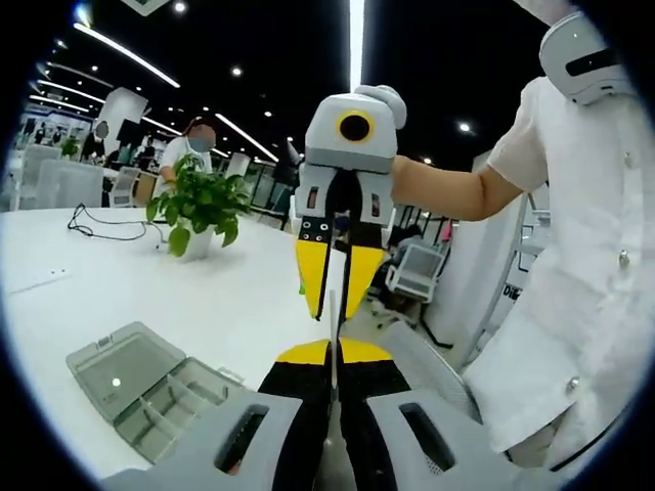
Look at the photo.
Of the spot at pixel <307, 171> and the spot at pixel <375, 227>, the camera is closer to the spot at pixel <375, 227>.
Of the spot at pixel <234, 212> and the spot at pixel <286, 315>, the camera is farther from the spot at pixel <234, 212>.
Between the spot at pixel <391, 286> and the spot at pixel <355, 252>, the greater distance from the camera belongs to the spot at pixel <391, 286>.
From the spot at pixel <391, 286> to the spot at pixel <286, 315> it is 78.8 inches.
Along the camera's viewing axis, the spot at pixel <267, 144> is 196.0 inches out.
